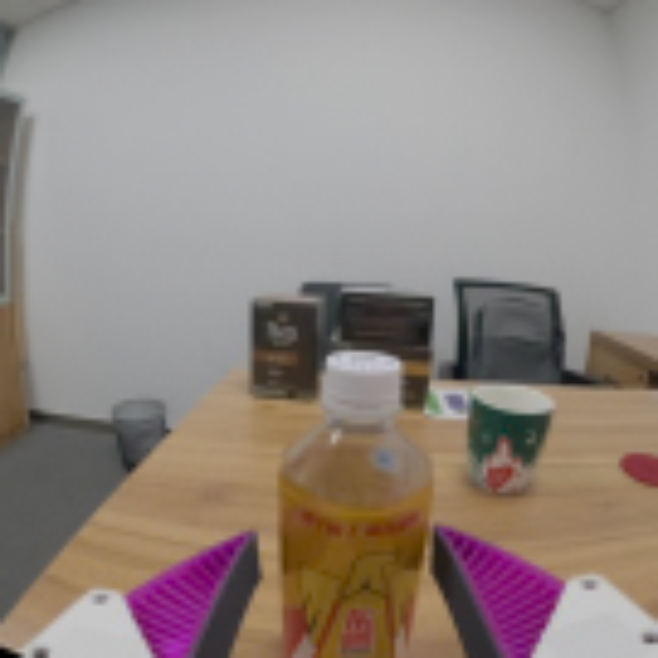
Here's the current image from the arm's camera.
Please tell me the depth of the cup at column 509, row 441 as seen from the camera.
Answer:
The camera is 0.36 m from the cup at column 509, row 441.
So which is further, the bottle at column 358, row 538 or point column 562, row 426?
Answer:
Point column 562, row 426 is further.
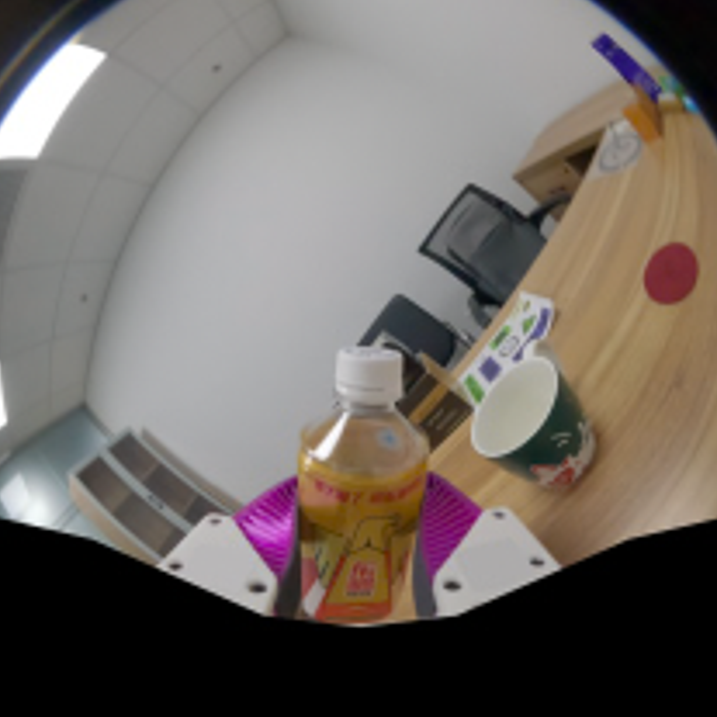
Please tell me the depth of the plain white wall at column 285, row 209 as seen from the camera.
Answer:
The camera is 1.47 m from the plain white wall at column 285, row 209.
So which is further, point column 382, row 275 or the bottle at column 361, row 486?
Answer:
Point column 382, row 275 is further.
